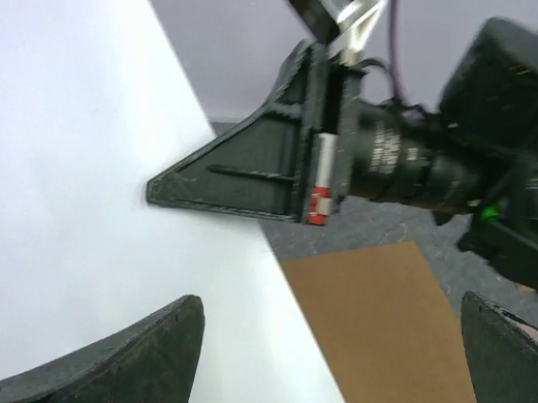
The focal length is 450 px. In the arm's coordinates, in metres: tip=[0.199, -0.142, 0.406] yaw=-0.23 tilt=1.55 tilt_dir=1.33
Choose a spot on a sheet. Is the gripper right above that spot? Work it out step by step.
Sheet: pixel (48, 113)
Spot straight below the gripper: below the picture
Error right in the picture ≈ -0.133 m
Error up in the picture ≈ 0.122 m
Picture right, in the arm's axes = (cos(yaw), sin(yaw)) = (cos(-0.23), sin(-0.23)) = (0.974, -0.228)
Picture up, in the arm's axes = (-sin(yaw), cos(yaw)) = (0.228, 0.974)
Move = error right * picture right + error up * picture up = -0.133 * (0.974, -0.228) + 0.122 * (0.228, 0.974) = (-0.102, 0.149) m
Target = tip + move = (0.199, -0.142) + (-0.102, 0.149) = (0.097, 0.007) m
Distance to move = sqrt((-0.102)^2 + 0.149^2) = 0.181 m
Lined up (within 0.02 m)? 0.181 >= 0.02, so no
